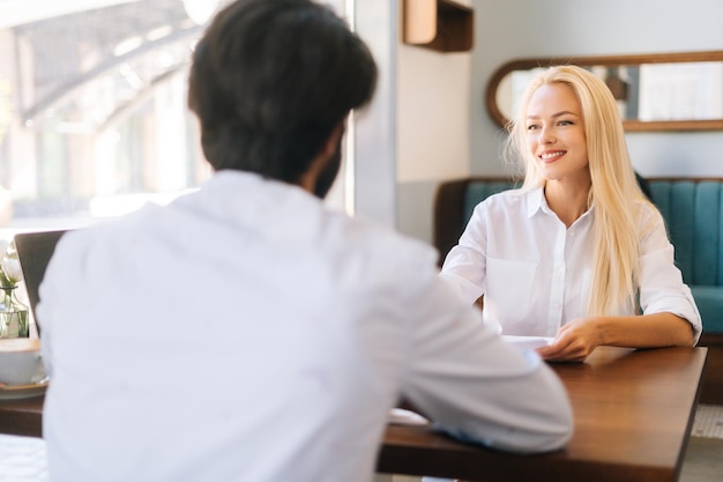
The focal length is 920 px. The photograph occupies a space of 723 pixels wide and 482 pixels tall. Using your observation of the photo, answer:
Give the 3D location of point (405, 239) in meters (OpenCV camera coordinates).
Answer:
(0.05, 0.00, 0.98)

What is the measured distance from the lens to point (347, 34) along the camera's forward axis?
1.04 metres

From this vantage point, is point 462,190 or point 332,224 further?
point 462,190

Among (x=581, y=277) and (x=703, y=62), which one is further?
(x=703, y=62)

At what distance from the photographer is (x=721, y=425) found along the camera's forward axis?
3828 millimetres

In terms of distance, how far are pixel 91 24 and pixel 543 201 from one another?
1.93m

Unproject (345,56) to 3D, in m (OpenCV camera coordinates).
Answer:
(-0.02, -0.20, 1.02)

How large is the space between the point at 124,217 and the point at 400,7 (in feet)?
10.5

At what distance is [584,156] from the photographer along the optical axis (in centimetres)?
235

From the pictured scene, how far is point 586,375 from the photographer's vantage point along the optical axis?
1612 millimetres

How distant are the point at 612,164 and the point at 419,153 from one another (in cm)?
213

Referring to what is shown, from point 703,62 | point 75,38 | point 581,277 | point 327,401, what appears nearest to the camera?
point 327,401

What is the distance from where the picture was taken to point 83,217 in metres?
3.42

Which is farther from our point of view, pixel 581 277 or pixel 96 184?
pixel 96 184

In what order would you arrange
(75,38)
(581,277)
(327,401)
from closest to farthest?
(327,401)
(581,277)
(75,38)

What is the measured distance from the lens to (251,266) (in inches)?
36.2

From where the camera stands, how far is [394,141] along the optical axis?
13.4 ft

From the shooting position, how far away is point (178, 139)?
3.79 metres

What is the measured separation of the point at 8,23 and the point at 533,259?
1.93m

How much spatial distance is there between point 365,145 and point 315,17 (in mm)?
3105

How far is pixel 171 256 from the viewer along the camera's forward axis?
3.15ft

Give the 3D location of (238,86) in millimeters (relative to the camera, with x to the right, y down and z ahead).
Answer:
(-134, -168, 1004)

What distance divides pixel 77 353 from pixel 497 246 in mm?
1547
